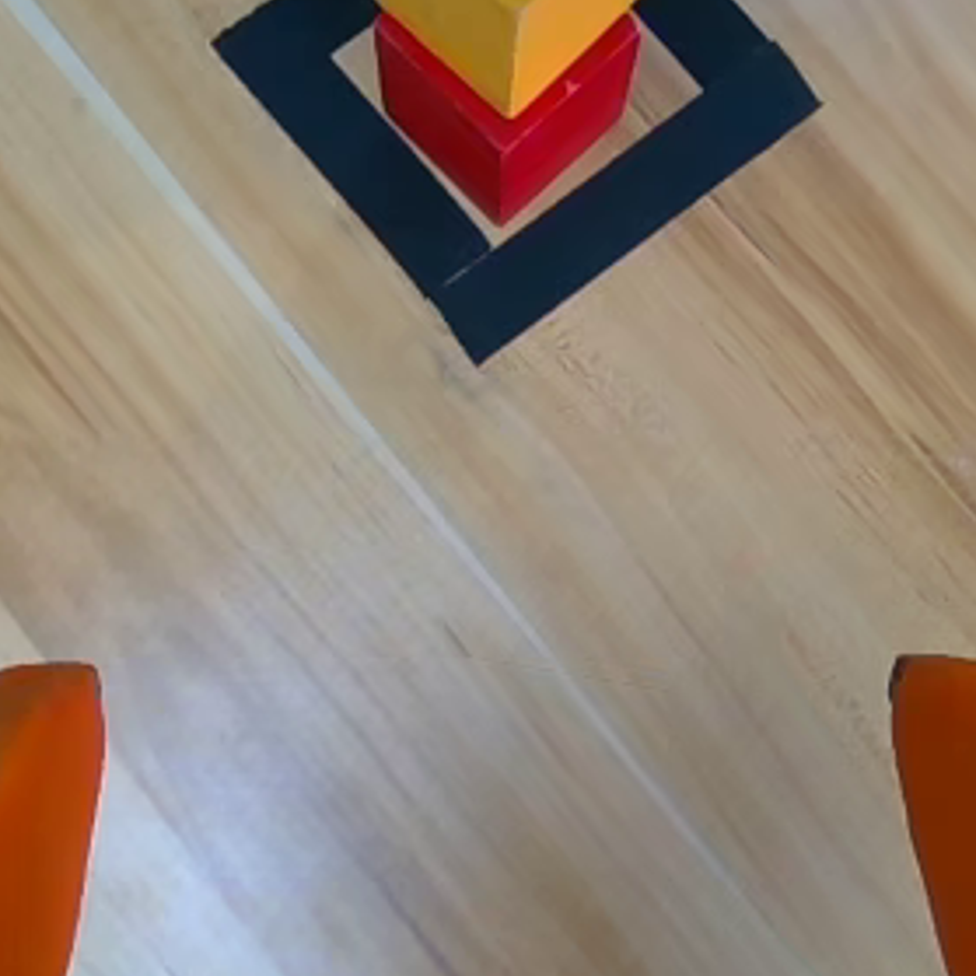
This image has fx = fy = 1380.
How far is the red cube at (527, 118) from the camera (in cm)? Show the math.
Actual size ≈ 5.1 cm
Endpoints: (393, 118), (617, 118)
Size in pixels = 617 - 393 = 224 px
Depth = focal length × actual size / size in pixels = 1380 × 5.1 / 224 = 31.4 cm
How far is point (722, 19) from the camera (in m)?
0.322
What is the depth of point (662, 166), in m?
0.320
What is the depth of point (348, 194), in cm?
32.1
